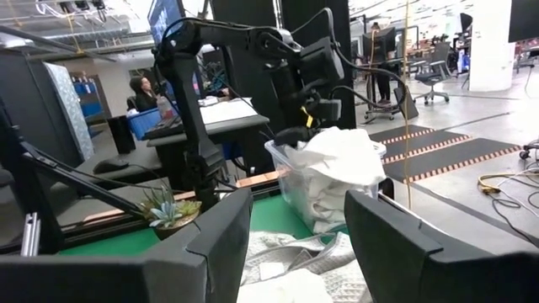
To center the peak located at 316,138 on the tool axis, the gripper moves 6.6 cm to the right and 9.3 cm down.
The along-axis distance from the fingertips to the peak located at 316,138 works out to 37.3 cm.
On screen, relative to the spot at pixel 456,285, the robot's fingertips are higher.
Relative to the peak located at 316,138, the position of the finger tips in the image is lower.
